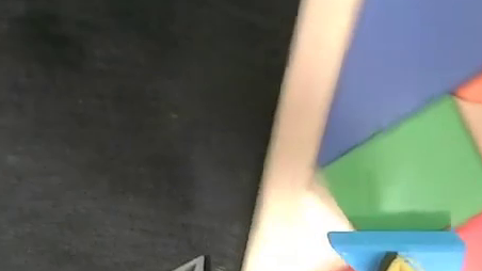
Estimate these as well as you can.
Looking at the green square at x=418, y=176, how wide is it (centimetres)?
3.6 cm

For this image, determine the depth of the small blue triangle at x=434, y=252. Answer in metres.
0.128 m

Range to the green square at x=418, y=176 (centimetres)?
12.5 cm

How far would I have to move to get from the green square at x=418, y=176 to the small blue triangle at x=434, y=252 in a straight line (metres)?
0.020 m

